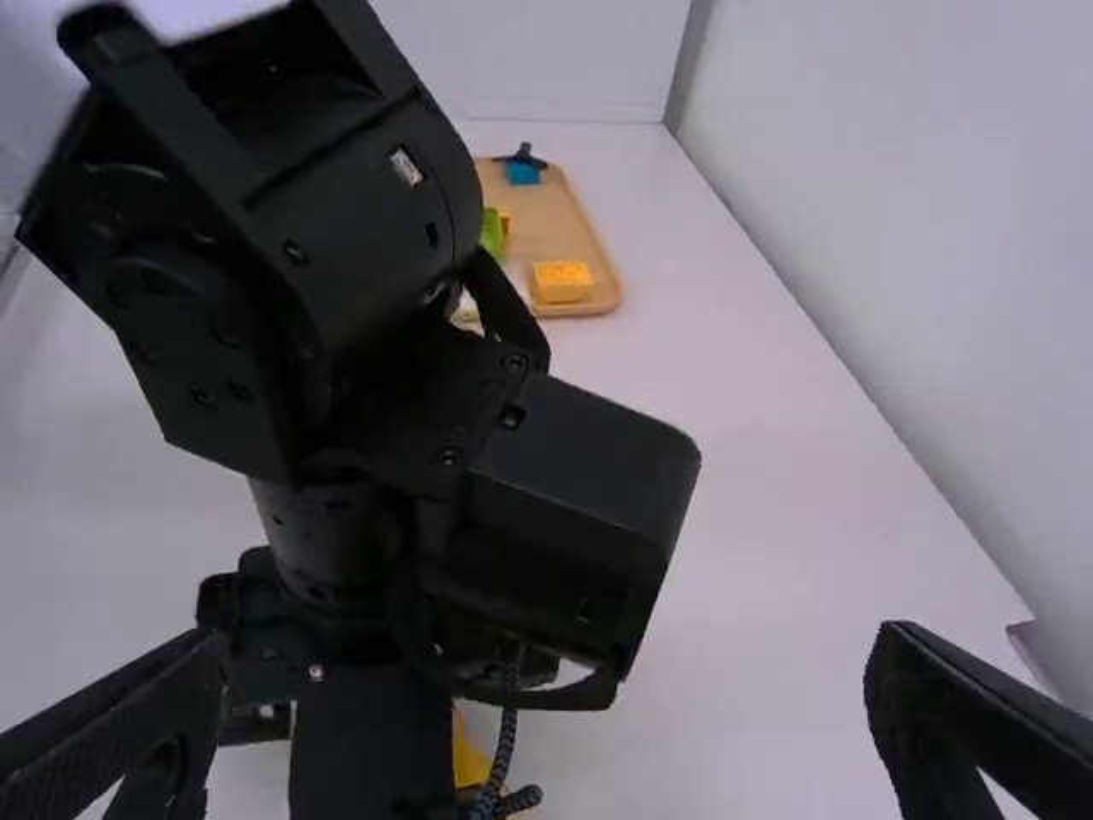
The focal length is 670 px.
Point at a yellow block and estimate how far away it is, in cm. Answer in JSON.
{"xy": [559, 282], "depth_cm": 57.2}
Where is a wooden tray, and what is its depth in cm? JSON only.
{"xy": [552, 229], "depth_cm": 67.0}
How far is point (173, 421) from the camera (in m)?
0.15
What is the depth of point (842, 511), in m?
0.47
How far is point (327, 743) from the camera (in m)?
0.21
